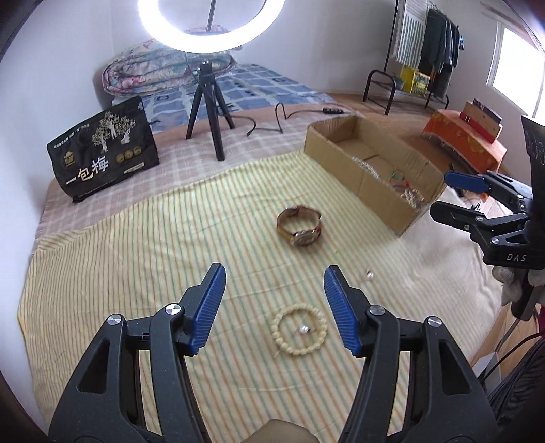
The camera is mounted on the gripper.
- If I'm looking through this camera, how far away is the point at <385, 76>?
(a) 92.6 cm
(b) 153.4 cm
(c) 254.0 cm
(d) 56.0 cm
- (b) 153.4 cm
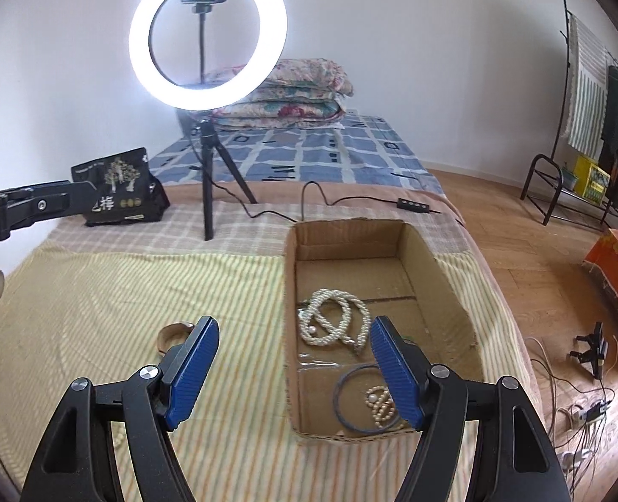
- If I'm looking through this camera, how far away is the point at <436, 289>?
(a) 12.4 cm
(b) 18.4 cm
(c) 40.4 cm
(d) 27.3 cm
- (d) 27.3 cm
